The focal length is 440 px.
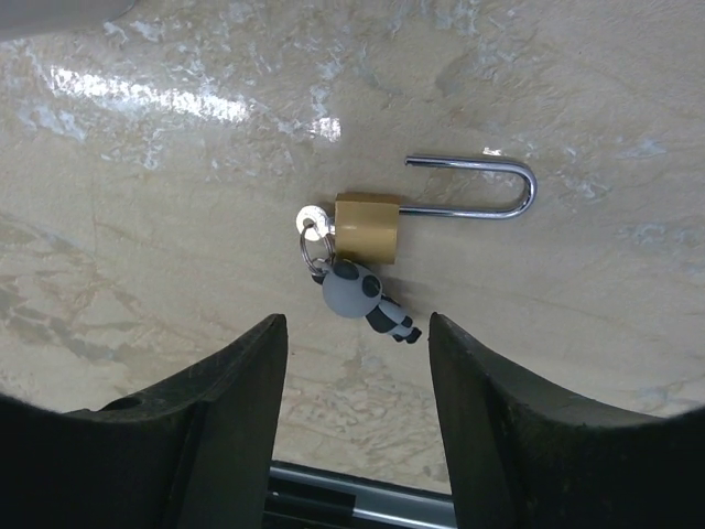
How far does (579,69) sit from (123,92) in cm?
17.1

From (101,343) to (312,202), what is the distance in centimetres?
17.2

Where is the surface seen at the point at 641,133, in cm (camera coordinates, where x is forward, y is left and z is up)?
(15.5, -10.2, 5.0)

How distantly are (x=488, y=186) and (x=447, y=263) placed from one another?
1.58 inches

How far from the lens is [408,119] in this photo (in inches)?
6.43

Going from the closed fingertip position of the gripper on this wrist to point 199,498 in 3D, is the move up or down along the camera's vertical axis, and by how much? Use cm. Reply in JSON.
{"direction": "down", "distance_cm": 1.9}

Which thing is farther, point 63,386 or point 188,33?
point 63,386

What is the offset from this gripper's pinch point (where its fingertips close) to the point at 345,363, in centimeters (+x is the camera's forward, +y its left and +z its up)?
(9.4, 0.8, -3.4)

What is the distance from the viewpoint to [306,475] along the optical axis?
12.50 inches

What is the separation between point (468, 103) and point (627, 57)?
0.172 feet

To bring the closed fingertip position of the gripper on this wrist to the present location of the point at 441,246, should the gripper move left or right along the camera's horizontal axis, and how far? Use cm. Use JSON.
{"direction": "right", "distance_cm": 3.7}

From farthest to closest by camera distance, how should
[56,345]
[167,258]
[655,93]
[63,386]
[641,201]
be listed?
1. [63,386]
2. [56,345]
3. [167,258]
4. [641,201]
5. [655,93]

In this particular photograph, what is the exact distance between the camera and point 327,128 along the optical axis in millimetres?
169

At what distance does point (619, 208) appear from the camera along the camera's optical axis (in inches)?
6.78

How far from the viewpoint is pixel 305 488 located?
32.6 cm

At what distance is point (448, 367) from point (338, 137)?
102 mm

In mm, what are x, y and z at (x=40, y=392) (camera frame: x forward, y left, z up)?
(302, 226, -86)

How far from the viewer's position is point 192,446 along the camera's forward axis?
0.07m

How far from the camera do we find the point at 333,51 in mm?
153

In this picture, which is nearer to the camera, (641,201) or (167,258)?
(641,201)

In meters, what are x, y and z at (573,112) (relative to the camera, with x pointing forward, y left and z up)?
(0.154, -0.076, 0.057)

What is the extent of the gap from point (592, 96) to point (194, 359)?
24.0 cm

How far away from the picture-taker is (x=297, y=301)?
0.22m

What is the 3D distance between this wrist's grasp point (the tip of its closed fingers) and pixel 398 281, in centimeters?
6.2

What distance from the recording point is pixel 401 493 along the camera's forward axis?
314mm

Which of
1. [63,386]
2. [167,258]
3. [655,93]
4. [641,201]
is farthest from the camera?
[63,386]

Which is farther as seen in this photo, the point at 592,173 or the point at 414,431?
the point at 414,431
